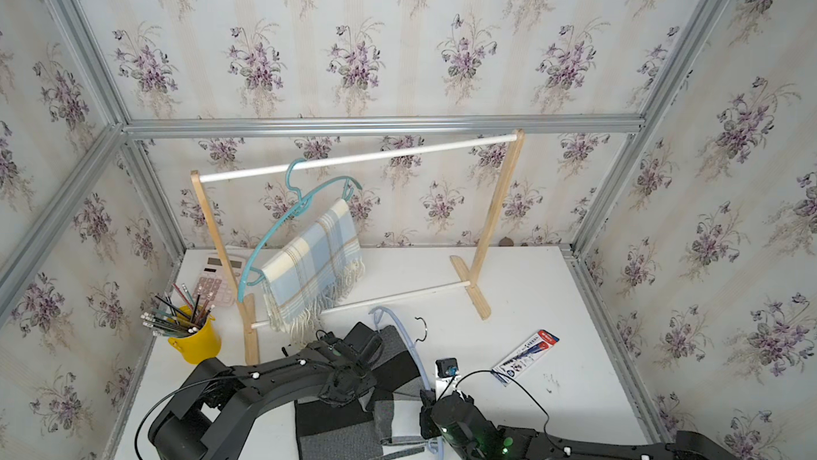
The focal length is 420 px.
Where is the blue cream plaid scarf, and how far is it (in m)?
(318, 274), 0.915 m
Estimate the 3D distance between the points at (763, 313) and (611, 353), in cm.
33.5
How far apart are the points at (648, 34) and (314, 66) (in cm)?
68.2
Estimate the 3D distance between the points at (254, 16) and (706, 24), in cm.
86.5
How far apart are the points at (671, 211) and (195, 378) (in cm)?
102.0
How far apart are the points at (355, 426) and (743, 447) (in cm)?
71.7
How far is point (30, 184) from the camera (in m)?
0.727
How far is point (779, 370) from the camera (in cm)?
70.1
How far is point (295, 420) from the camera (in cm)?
89.1
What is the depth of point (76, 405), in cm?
83.8
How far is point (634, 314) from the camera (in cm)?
105.3
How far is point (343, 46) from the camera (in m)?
0.872
